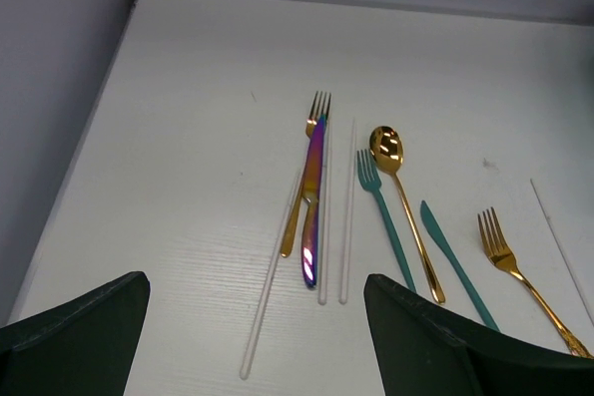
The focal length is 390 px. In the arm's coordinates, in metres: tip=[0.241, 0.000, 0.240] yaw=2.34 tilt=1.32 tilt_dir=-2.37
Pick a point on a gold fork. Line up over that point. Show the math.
Gold fork: pixel (497, 249)
Spot straight below the gripper: (264, 362)
Error right in the image ~ 0.239 m
Error up in the image ~ 0.112 m
Image right, in the arm's axes = (cos(yaw), sin(yaw)) = (cos(2.34), sin(2.34)) = (-0.696, 0.718)
Image up, in the arm's axes = (-sin(yaw), cos(yaw)) = (-0.718, -0.696)
Move = error right * image right + error up * image up = 0.239 * (-0.696, 0.718) + 0.112 * (-0.718, -0.696) = (-0.247, 0.094) m
Target = tip + move = (0.241, 0.000) + (-0.247, 0.094) = (-0.006, 0.094) m
Length of the move = sqrt((-0.247)**2 + 0.094**2) = 0.264 m
Lined up before moving (within 0.02 m)? 0.264 >= 0.02, so no
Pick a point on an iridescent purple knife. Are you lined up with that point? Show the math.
Iridescent purple knife: pixel (315, 150)
Spot straight below the gripper: (264, 362)
Error right in the image ~ 0.056 m
Error up in the image ~ 0.231 m
Image right, in the arm's axes = (cos(yaw), sin(yaw)) = (cos(2.34), sin(2.34)) = (-0.696, 0.718)
Image up, in the arm's axes = (-sin(yaw), cos(yaw)) = (-0.718, -0.696)
Move = error right * image right + error up * image up = 0.056 * (-0.696, 0.718) + 0.231 * (-0.718, -0.696) = (-0.205, -0.121) m
Target = tip + move = (0.241, 0.000) + (-0.205, -0.121) = (0.036, -0.121) m
Length of the move = sqrt((-0.205)**2 + (-0.121)**2) = 0.238 m
Lined up (within 0.02 m)? 0.238 >= 0.02, so no
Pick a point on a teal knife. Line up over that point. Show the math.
Teal knife: pixel (428, 219)
Spot straight below the gripper: (264, 362)
Error right in the image ~ 0.174 m
Error up in the image ~ 0.147 m
Image right, in the arm's axes = (cos(yaw), sin(yaw)) = (cos(2.34), sin(2.34)) = (-0.696, 0.718)
Image up, in the arm's axes = (-sin(yaw), cos(yaw)) = (-0.718, -0.696)
Move = error right * image right + error up * image up = 0.174 * (-0.696, 0.718) + 0.147 * (-0.718, -0.696) = (-0.227, 0.023) m
Target = tip + move = (0.241, 0.000) + (-0.227, 0.023) = (0.014, 0.023) m
Length of the move = sqrt((-0.227)**2 + 0.023**2) = 0.228 m
Lined up before moving (within 0.02 m)? 0.228 >= 0.02, so no
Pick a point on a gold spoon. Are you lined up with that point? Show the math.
Gold spoon: pixel (386, 146)
Spot straight below the gripper: (264, 362)
Error right in the image ~ 0.133 m
Error up in the image ~ 0.228 m
Image right, in the arm's axes = (cos(yaw), sin(yaw)) = (cos(2.34), sin(2.34)) = (-0.696, 0.718)
Image up, in the arm's axes = (-sin(yaw), cos(yaw)) = (-0.718, -0.696)
Move = error right * image right + error up * image up = 0.133 * (-0.696, 0.718) + 0.228 * (-0.718, -0.696) = (-0.256, -0.063) m
Target = tip + move = (0.241, 0.000) + (-0.256, -0.063) = (-0.015, -0.063) m
Length of the move = sqrt((-0.256)**2 + (-0.063)**2) = 0.264 m
Lined up (within 0.02 m)? 0.264 >= 0.02, so no
